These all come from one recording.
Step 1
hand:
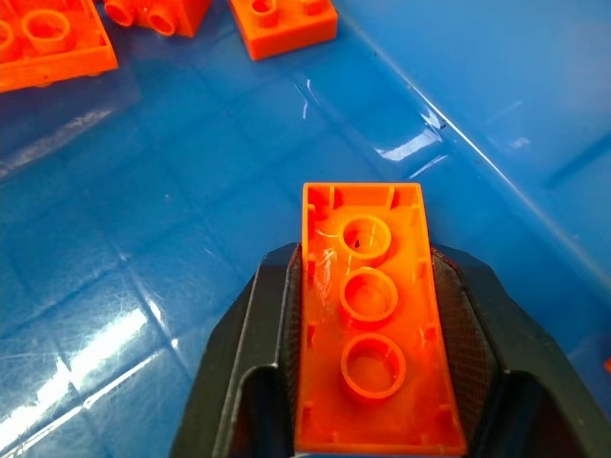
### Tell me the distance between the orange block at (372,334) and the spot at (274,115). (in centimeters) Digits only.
8.2

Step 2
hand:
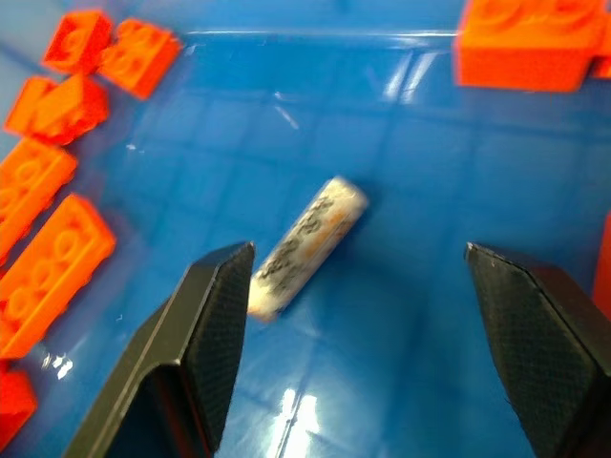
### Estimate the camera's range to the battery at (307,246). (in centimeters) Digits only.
11.3

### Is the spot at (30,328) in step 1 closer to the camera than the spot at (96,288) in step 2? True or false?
true

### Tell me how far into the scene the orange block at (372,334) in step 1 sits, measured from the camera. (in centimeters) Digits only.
8.0

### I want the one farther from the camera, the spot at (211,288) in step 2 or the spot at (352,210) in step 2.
spot at (352,210) in step 2

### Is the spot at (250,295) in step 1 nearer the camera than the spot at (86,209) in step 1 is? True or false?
true

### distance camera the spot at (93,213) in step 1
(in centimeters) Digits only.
11.7

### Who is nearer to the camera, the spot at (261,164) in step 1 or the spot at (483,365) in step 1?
spot at (483,365) in step 1

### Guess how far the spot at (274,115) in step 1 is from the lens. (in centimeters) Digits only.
12.9

